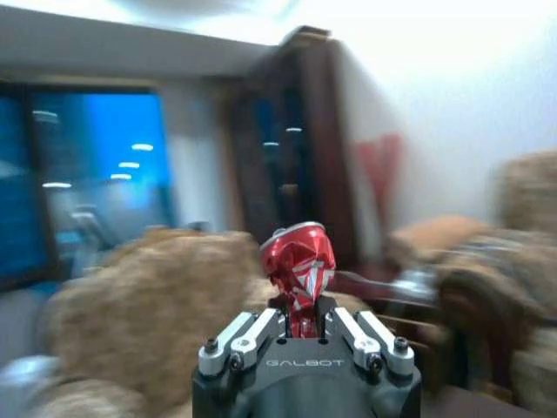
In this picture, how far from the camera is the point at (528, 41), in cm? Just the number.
139.6

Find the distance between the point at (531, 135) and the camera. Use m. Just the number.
1.431

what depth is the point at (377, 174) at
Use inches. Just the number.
78.3

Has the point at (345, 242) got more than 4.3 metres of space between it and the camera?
No.

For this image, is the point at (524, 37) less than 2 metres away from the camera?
Yes.

